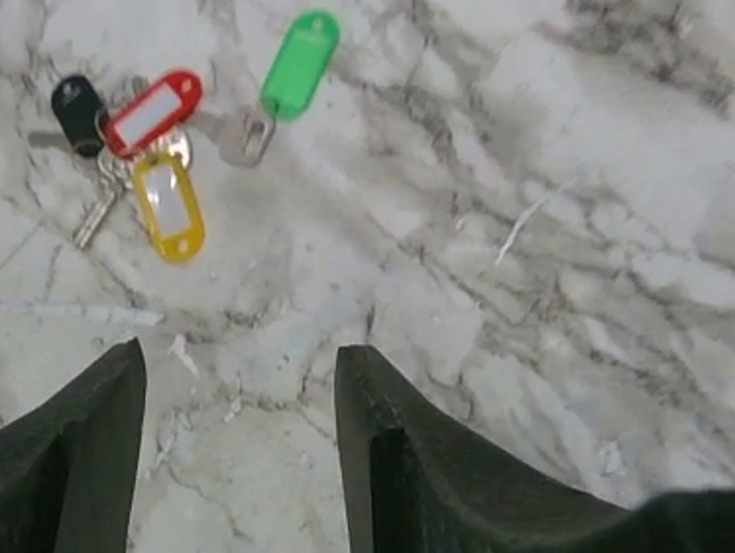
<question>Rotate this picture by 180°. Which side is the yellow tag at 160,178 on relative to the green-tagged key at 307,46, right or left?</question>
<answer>Right.</answer>
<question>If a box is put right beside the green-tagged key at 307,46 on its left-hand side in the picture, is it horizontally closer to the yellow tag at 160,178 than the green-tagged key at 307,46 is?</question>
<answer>Yes.</answer>
